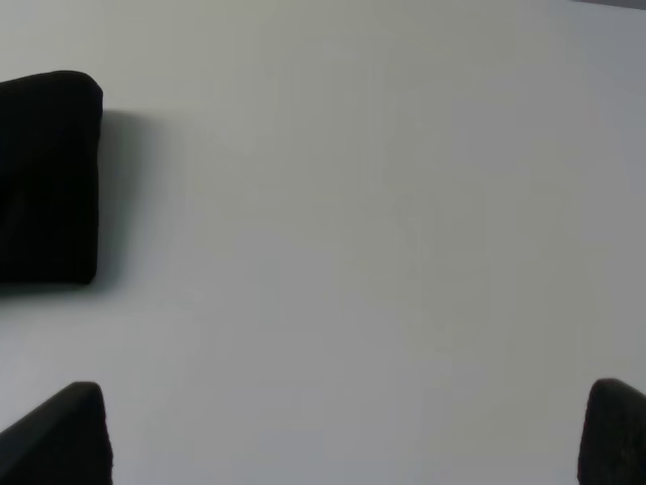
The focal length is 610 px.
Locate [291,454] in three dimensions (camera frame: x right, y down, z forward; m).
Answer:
(-0.016, 0.117, 0.344)

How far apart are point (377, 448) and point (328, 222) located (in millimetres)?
158

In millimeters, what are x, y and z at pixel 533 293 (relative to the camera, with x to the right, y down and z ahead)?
(143, 32, 412)

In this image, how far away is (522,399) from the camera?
1.217 feet

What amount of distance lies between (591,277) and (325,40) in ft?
0.97

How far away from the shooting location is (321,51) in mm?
529

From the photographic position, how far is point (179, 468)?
337 millimetres

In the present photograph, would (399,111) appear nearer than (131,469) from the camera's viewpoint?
No

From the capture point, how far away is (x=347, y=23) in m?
0.55

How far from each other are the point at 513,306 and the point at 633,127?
8.34 inches

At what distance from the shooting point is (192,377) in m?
0.36

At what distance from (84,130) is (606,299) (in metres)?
0.37

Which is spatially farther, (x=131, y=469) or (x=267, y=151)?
(x=267, y=151)

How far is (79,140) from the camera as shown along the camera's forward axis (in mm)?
402

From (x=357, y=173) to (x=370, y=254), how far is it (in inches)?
2.82

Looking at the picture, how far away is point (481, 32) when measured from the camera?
55.6 cm

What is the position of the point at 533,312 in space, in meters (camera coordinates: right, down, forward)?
(0.141, 0.044, 0.404)

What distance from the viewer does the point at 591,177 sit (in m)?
0.47

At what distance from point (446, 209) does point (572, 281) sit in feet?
0.32

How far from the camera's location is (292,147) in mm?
467
